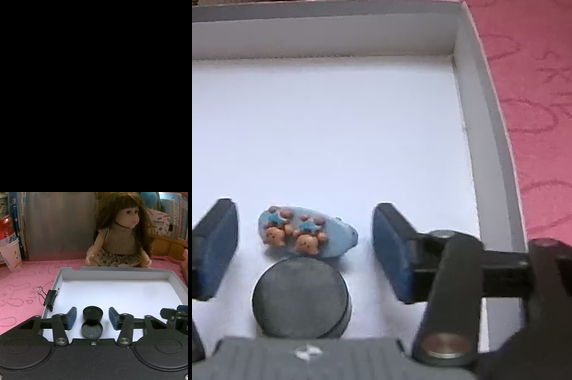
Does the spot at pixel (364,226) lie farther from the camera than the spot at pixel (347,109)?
no
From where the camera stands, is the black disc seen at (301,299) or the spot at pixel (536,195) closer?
the black disc seen at (301,299)
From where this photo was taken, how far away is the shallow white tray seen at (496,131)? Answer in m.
about 0.175 m
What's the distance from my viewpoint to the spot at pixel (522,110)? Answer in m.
about 0.225 m
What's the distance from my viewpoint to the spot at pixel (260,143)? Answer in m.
about 0.209 m
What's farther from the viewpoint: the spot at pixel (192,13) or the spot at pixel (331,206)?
the spot at pixel (192,13)
